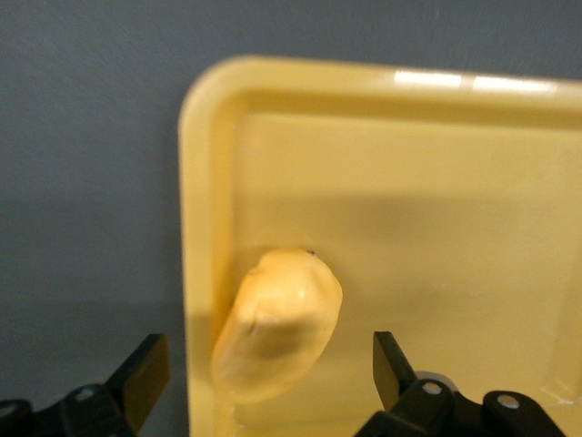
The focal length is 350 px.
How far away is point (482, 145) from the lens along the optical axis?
0.219m

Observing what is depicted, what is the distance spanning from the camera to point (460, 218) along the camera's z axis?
0.229 meters

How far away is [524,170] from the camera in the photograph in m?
0.227

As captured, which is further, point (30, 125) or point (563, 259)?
point (563, 259)

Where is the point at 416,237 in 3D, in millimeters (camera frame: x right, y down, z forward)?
(79, 10, 227)

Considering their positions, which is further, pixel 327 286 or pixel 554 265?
pixel 554 265

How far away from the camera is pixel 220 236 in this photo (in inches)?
7.82

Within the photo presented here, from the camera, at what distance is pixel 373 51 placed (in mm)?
199

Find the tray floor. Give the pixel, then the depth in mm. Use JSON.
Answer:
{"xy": [409, 201], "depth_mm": 221}

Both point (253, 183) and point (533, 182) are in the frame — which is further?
point (533, 182)

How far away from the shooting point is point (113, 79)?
18.5cm

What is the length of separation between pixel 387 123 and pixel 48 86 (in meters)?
0.185

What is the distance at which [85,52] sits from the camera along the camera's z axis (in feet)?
0.591

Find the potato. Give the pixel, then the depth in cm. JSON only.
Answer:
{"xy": [277, 324], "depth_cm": 18.5}

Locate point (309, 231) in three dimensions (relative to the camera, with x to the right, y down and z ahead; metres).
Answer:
(0.010, 0.006, 0.216)

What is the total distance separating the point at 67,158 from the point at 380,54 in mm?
184

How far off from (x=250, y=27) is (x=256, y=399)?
0.205 m

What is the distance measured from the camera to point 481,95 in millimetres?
195

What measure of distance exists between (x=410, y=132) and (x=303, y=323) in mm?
128
